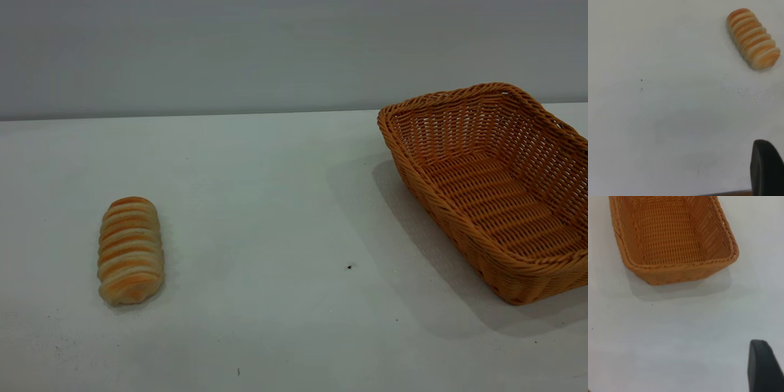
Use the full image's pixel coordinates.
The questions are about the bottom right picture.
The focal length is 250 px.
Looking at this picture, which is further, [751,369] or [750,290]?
[750,290]

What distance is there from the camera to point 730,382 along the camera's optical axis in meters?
0.403

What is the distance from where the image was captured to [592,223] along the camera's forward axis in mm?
535

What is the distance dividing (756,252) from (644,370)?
1.120ft

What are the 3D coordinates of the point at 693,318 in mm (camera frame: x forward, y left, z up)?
(453, -14, -44)

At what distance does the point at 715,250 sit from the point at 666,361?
8.97 inches

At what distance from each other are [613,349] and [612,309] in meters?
0.072

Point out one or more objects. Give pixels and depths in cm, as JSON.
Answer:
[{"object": "stiff basket", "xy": [672, 237], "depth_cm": 52.8}]

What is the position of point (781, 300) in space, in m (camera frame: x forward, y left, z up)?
(0.490, -0.189, -0.013)

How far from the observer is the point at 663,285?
48.0cm

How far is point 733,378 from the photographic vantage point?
1.332ft

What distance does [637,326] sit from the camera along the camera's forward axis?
1.426ft

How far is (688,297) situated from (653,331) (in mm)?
93

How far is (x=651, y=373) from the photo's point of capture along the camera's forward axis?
1.305 feet

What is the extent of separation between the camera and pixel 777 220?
60.4 cm

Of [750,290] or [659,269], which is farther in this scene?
[750,290]

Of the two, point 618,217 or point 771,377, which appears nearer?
point 771,377

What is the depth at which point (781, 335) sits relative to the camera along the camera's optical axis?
17.84 inches
